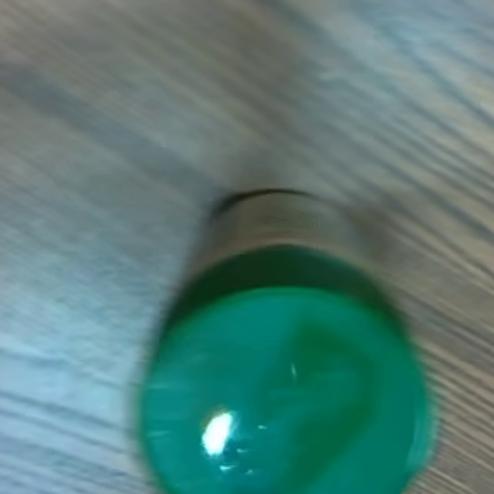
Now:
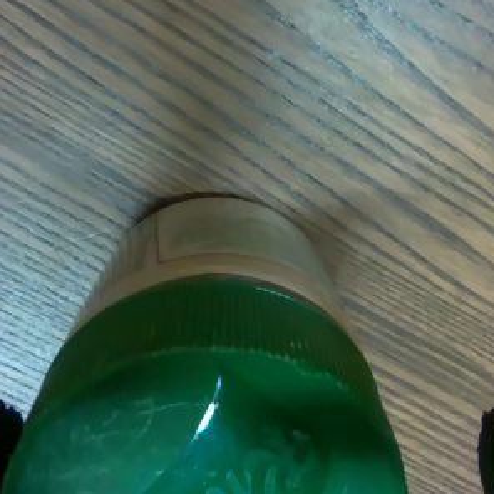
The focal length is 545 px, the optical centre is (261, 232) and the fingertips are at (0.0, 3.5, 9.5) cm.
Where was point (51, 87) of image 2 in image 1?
[149, 105]
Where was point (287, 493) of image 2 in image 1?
[345, 408]
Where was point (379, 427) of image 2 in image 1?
[409, 355]
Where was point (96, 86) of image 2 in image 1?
[184, 103]
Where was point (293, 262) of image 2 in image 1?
[347, 243]
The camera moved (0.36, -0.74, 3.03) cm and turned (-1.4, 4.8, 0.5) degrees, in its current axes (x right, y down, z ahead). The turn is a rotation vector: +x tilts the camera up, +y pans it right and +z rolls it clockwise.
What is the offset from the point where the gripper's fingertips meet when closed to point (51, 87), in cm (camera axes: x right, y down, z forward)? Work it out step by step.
In image 1: (149, 105)
Lens distortion: small
With the camera's turn undone = (149, 105) rotated by (1.4, -4.8, -0.5) degrees = (98, 89)
Parallax in x = 98 - 51 = 47 px
Pixels from centre = 98 - 261 = -163 px
Depth = (focal length * move right - pixels from centre * move ahead) / parallax = (545 * 0.36 - (-163) * 3.03) / 47 = (196.2 - (-493.89)) / 47 = 690.09 / 47 = 14.7 cm
Right of the camera = (x - centre x) * depth / focal length = (51 - 261) * 14.7 / 545 = -5.7 cm
Down from the camera = (y - centre y) * depth / focal length = (87 - 232) * 14.7 / 545 = -3.9 cm
From the fingertips = (right, down, depth) - fingertips = (-5.7, -3.9, 14.7) - (0.0, 3.5, 9.5) = (-5.7, -7.4, 5.2) cm
Between the fingers? no
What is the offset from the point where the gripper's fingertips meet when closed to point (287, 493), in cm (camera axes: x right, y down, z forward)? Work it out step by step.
In image 1: (345, 408)
Lens distortion: small
With the camera's turn undone = (345, 408) rotated by (1.4, -4.8, -0.5) degrees = (300, 391)
Parallax in y = 391 - 493 = -102 px
Pixels from centre = 391 - 232 = 159 px
Depth = (focal length * move down - pixels from centre * move ahead) / parallax = (545 * (-0.74) - 159 * 3.03) / (-102) = (-403.3 - 481.77) / (-102) = -885.07 / (-102) = 8.7 cm
Right of the camera = (x - centre x) * depth / focal length = (287 - 261) * 8.7 / 545 = 0.4 cm
Down from the camera = (y - centre y) * depth / focal length = (493 - 232) * 8.7 / 545 = 4.2 cm
From the fingertips = (right, down, depth) - fingertips = (0.4, 4.2, 8.7) - (0.0, 3.5, 9.5) = (0.4, 0.7, -0.8) cm
Between the fingers? yes
